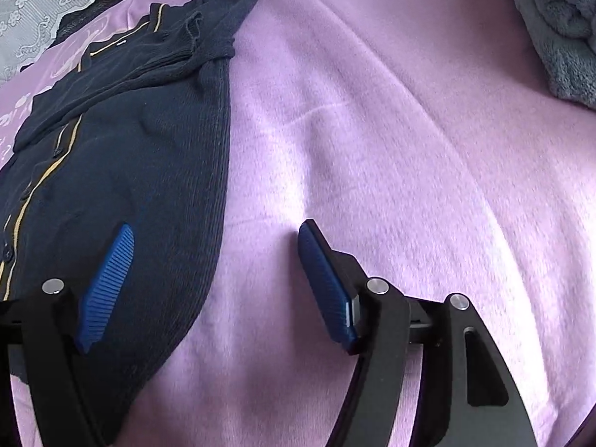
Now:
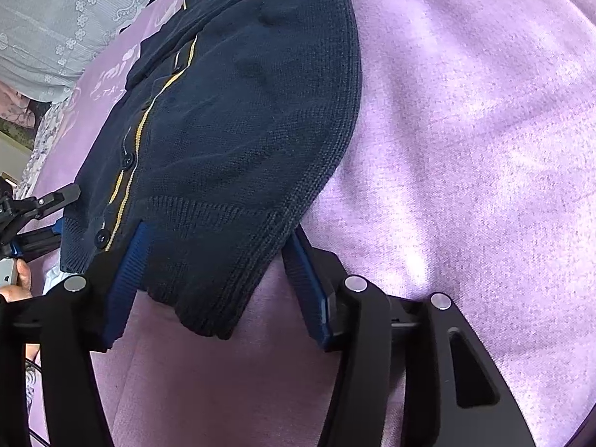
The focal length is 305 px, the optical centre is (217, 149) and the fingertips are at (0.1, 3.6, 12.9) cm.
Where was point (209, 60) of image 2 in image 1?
[88, 156]
